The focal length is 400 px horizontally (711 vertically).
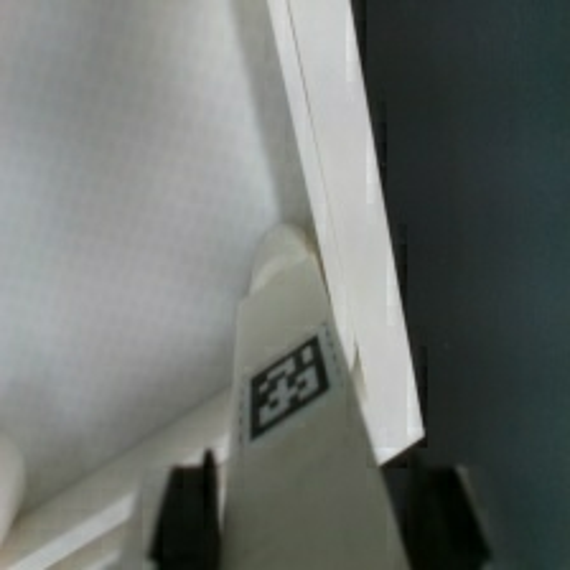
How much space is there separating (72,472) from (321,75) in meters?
0.17

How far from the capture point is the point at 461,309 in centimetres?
19.9

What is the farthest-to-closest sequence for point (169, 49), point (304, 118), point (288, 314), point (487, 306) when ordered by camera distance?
point (487, 306), point (169, 49), point (304, 118), point (288, 314)

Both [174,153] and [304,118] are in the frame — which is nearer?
[304,118]

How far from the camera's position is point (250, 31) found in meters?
0.17

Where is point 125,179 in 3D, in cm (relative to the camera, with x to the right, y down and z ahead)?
(-7.4, -2.6, 18.4)

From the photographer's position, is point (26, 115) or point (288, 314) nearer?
point (288, 314)

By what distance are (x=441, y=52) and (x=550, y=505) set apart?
0.16 m

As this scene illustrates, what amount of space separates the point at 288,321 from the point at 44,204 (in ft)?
0.45

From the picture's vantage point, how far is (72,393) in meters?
0.20

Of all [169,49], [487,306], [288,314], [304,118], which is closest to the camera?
[288,314]

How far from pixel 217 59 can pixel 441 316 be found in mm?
127

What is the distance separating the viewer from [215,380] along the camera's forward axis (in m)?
0.20

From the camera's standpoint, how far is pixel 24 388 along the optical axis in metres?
0.20

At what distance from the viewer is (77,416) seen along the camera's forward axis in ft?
0.68

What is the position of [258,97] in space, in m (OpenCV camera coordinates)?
(-0.014, -0.045, 0.177)

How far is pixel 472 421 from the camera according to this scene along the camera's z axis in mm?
211

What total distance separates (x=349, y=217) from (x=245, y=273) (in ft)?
0.19

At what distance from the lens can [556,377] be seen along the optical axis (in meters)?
0.21

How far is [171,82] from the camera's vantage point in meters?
0.17

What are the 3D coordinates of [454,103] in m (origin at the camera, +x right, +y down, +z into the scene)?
(0.073, -0.044, 0.179)

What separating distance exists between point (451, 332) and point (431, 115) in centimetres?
6.2

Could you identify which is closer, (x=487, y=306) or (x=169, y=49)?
(x=169, y=49)
